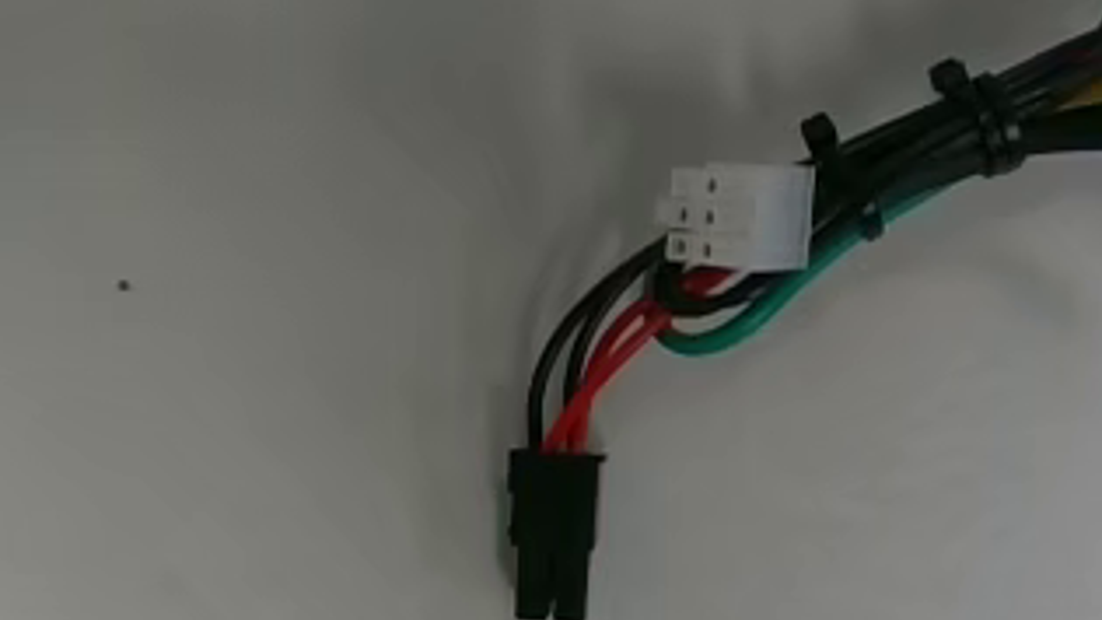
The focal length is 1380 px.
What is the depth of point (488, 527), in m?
0.216
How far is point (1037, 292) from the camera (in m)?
0.219
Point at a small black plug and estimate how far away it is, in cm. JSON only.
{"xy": [551, 513], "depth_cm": 20.6}
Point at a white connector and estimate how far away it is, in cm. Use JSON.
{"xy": [704, 215], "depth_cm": 18.1}
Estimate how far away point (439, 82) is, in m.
0.222
